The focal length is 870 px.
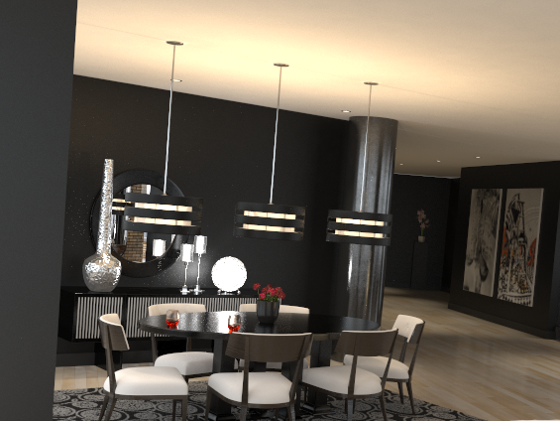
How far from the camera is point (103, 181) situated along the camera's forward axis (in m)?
8.13

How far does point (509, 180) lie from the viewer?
48.3 feet

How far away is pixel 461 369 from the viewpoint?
9.73m

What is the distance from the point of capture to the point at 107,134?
8.54 metres

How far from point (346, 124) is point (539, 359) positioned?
12.8 ft

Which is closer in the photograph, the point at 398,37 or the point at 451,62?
the point at 398,37

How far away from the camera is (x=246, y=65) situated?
6.92 m

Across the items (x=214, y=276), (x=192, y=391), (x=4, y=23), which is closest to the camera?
(x=4, y=23)

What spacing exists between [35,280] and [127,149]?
19.3 feet

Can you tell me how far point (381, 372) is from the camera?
712cm

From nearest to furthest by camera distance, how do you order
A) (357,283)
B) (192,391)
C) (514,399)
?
(192,391) < (514,399) < (357,283)

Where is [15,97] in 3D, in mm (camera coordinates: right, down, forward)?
(-822, -347, 2817)

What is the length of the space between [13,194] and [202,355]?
4253 mm

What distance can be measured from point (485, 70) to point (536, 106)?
5.72ft

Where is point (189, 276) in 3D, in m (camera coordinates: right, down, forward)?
(-0.93, 0.69, 9.11)

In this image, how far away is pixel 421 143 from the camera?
12.4 metres

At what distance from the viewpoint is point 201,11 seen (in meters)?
5.15

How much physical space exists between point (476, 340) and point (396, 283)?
340 inches

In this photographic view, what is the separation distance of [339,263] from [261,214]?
3403mm

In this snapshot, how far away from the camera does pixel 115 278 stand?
26.5 ft

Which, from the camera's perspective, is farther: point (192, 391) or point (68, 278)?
point (68, 278)

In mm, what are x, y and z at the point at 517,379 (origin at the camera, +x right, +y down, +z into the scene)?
(2601, 1847, 9337)

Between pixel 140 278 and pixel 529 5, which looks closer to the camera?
pixel 529 5
